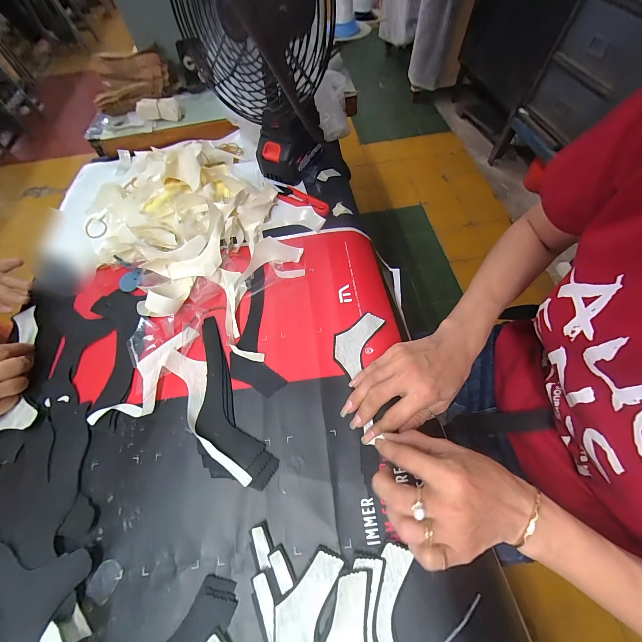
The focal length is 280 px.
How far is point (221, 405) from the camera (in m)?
0.314
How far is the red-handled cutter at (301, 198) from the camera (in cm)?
46.3
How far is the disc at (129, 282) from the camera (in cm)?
41.0
